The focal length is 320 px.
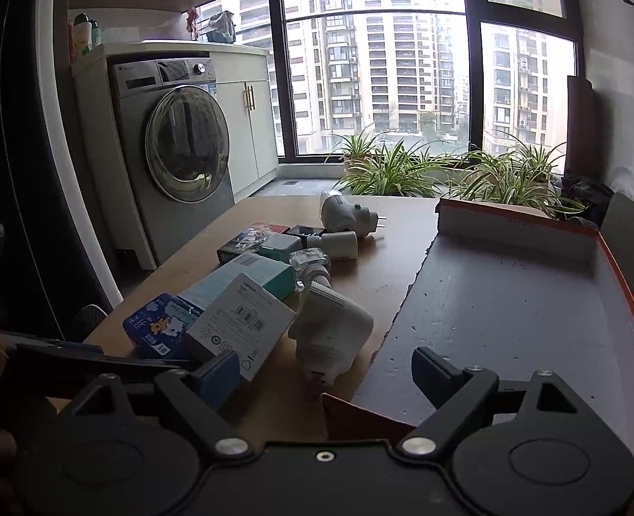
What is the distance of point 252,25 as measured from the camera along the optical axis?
5.473ft

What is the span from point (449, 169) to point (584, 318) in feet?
4.953

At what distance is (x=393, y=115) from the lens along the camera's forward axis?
174.4cm

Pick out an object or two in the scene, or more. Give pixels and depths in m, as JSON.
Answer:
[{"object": "white plug", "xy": [332, 332], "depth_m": 0.206}]

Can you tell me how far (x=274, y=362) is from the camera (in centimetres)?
23.6

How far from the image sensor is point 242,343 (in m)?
0.214

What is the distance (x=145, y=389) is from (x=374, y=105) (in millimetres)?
1959

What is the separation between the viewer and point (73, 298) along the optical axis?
0.561m

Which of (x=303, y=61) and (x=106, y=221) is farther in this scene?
(x=303, y=61)

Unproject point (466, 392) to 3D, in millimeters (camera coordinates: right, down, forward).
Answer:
(39, 35, 72)

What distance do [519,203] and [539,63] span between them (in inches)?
42.43

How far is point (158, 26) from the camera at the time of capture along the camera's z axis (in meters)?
1.379

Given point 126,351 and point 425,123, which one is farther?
point 425,123

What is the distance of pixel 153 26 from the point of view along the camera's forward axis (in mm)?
1343

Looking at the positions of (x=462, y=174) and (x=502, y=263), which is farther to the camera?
(x=462, y=174)

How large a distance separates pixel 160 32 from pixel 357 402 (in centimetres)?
213.4

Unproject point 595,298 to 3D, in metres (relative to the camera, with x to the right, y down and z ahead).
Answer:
(0.294, 0.038, 0.242)

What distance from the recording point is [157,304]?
26.7 cm
